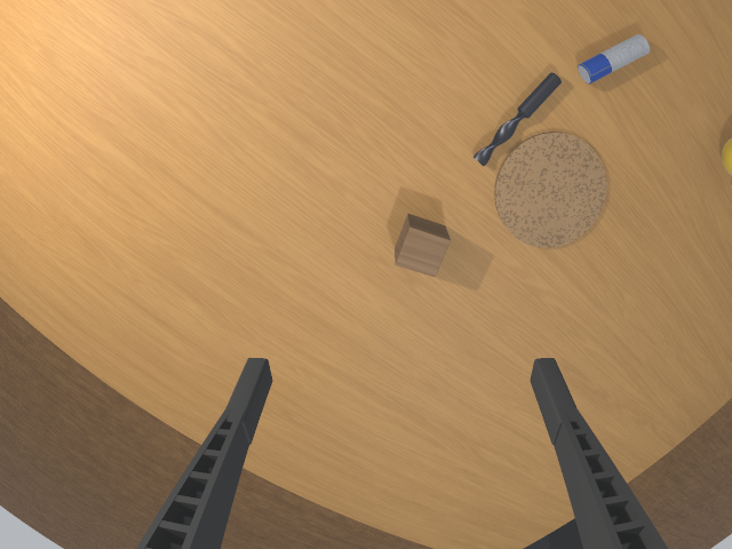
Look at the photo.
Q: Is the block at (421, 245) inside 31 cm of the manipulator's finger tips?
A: yes
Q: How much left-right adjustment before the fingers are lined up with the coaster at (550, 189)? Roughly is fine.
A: 13 cm to the right
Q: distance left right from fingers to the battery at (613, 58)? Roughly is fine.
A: 17 cm to the right
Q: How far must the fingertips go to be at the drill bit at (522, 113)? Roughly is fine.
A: 24 cm
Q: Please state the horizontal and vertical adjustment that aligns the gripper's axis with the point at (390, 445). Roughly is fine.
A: 1 cm to the left, 30 cm down
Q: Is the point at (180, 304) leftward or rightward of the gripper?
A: left
